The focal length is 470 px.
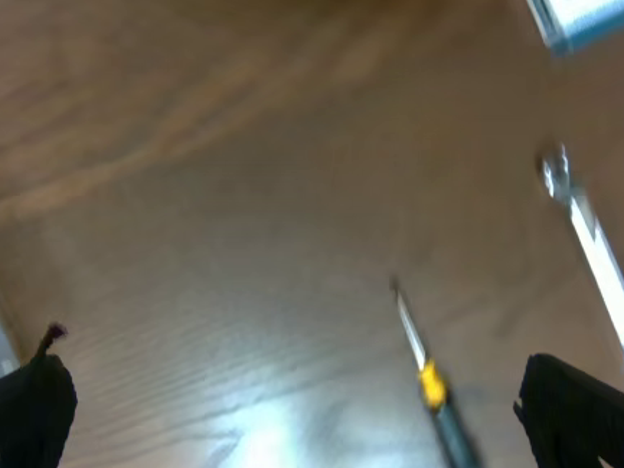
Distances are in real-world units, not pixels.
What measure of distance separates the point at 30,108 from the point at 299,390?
243 millimetres

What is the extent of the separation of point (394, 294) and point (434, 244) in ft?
0.129

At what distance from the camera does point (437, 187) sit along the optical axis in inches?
11.12

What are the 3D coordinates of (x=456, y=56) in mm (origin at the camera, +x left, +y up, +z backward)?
(-84, 104, -273)

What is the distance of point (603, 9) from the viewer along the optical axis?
0.249 meters

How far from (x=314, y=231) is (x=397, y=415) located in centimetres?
12.8

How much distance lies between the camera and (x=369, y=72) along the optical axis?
10.82 inches

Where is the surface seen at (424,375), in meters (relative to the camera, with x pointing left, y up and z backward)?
(-0.069, -0.087, -0.294)

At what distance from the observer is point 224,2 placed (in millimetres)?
271

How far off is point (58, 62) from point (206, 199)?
124mm

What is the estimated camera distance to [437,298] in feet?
0.952

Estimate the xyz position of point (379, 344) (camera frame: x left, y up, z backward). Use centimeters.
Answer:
(-4.2, -6.9, -29.4)

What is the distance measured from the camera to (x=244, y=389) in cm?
29.8

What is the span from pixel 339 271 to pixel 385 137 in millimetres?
85

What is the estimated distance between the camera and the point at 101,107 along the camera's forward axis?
0.915 ft

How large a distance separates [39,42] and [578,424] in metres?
0.324

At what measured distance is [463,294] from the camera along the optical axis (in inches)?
11.40

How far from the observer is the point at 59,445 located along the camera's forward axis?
9.0 cm
